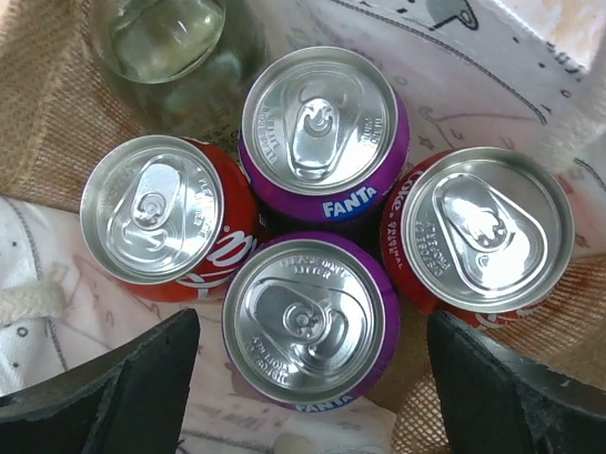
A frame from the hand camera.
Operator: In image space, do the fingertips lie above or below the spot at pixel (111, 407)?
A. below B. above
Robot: B.
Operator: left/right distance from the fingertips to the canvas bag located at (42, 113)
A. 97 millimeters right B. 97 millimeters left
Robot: B.
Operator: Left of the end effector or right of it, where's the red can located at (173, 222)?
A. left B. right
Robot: A.
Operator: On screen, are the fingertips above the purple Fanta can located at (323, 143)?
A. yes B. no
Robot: B.
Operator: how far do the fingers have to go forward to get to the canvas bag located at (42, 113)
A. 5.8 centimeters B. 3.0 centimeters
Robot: A.
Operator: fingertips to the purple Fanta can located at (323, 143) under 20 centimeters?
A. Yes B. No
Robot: A.
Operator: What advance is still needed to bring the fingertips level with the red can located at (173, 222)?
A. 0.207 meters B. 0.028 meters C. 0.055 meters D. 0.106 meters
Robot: B.
